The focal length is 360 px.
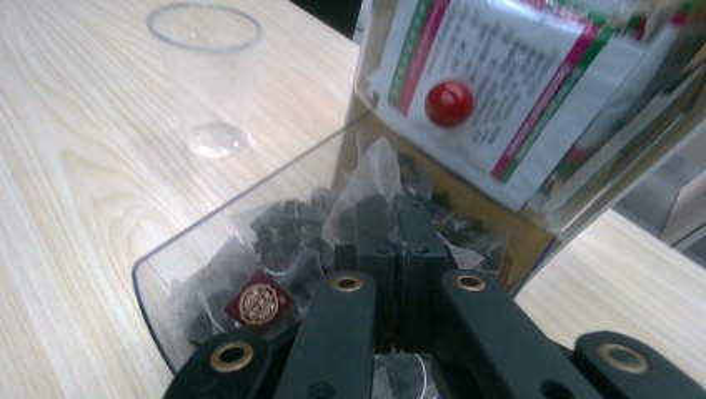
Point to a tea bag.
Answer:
(367,177)

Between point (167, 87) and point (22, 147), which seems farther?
point (167, 87)

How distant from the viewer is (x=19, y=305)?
0.604ft

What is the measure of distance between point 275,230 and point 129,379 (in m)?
0.099

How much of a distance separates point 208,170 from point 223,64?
0.279 ft

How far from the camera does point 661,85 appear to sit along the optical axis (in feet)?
0.348

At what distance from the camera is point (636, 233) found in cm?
32.5

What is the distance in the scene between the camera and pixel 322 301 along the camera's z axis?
0.067 m

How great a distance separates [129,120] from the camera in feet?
0.961

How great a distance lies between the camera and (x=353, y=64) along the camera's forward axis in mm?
440

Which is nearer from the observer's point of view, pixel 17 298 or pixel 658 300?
pixel 17 298

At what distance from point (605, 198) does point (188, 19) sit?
0.267 meters

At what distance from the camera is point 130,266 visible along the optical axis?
0.210 meters

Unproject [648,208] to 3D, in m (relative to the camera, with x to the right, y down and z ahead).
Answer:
(1.210, 0.033, 1.459)

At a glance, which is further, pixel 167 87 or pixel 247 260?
pixel 167 87

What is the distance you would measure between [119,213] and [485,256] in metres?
0.225

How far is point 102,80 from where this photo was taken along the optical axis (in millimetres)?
321

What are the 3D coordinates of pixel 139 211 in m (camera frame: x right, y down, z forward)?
(-0.140, 0.007, 0.236)
